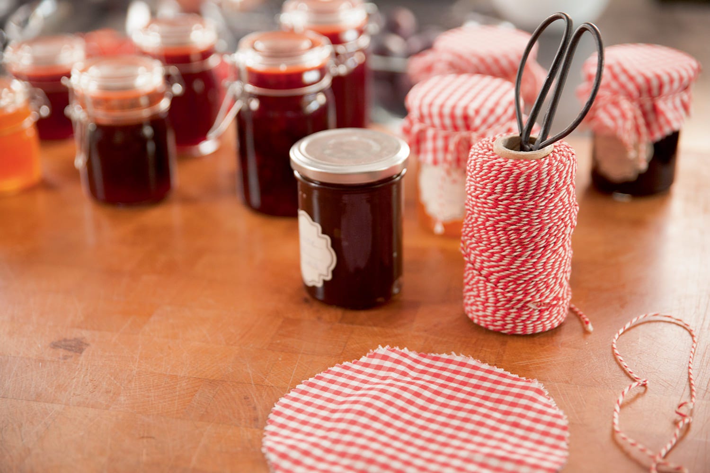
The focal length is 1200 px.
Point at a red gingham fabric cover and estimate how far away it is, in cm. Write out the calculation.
Location: (481, 57)
Edge pixels: (412, 56), (546, 72)
Apparent size = sqrt((546 - 412)**2 + (72 - 56)**2) = 135 px
Actual size ~ 10.9 cm
Distance from the camera = focal length * actual size / apparent size = 1200 * 10.9 / 135 = 96.9 cm
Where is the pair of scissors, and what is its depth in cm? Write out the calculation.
Location: (559, 84)
Edge pixels: (531, 150), (582, 23)
Apparent size = sqrt((582 - 531)**2 + (150 - 23)**2) = 137 px
Actual size ~ 8.1 cm
Distance from the camera = focal length * actual size / apparent size = 1200 * 8.1 / 137 = 70.9 cm
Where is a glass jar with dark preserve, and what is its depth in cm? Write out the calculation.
Location: (278, 112)
Edge pixels: (262, 211), (291, 32)
Apparent size = sqrt((291 - 262)**2 + (211 - 32)**2) = 181 px
Actual size ~ 13.8 cm
Distance from the camera = focal length * actual size / apparent size = 1200 * 13.8 / 181 = 91.5 cm
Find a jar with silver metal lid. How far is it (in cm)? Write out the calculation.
Location: (350, 215)
Edge pixels: (349, 128), (353, 307)
Apparent size = sqrt((353 - 349)**2 + (307 - 128)**2) = 179 px
Actual size ~ 11.9 cm
Distance from the camera = focal length * actual size / apparent size = 1200 * 11.9 / 179 = 79.8 cm
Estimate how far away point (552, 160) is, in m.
0.73
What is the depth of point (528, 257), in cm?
75.0
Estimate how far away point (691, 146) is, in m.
1.03
